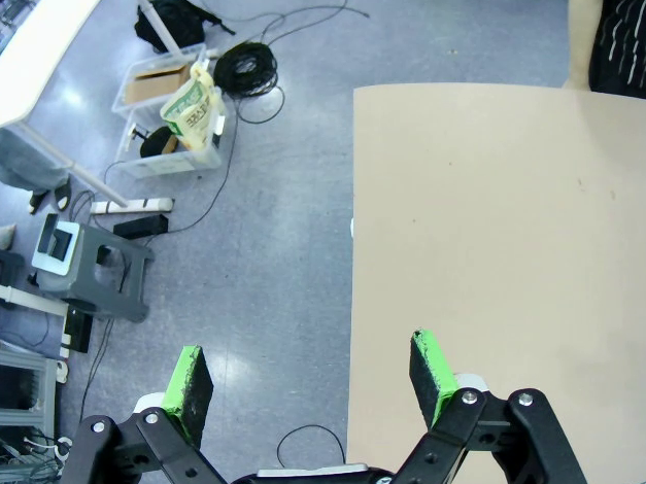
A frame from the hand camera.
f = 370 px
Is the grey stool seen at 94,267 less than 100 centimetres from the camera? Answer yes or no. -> No
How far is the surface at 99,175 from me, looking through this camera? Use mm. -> About 1879 millimetres
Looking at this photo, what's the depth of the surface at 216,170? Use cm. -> About 167.1 centimetres
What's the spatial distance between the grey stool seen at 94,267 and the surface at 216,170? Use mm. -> About 707 millimetres
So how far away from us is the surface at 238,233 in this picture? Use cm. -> About 155.1 centimetres
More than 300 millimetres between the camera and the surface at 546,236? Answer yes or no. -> Yes
